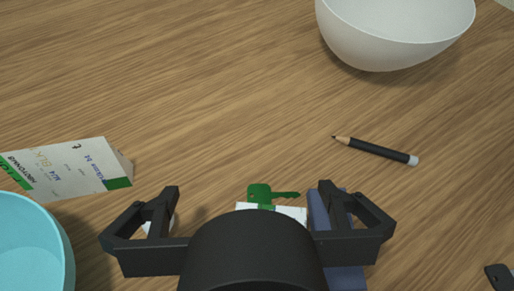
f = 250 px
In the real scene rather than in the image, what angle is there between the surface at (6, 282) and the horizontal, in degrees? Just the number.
0

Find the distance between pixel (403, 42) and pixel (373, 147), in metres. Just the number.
0.10

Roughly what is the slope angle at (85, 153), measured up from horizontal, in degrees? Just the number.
68

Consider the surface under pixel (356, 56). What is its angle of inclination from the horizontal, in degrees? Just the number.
66

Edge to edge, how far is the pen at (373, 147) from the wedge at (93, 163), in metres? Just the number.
0.21

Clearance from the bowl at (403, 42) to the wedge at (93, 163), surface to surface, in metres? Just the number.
0.24

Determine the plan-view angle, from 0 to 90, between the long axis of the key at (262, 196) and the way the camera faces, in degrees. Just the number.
86

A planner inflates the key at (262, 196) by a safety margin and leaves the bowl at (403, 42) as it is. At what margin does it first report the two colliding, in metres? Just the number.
0.16

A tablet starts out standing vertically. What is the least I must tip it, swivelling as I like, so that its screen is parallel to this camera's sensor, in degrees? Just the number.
62

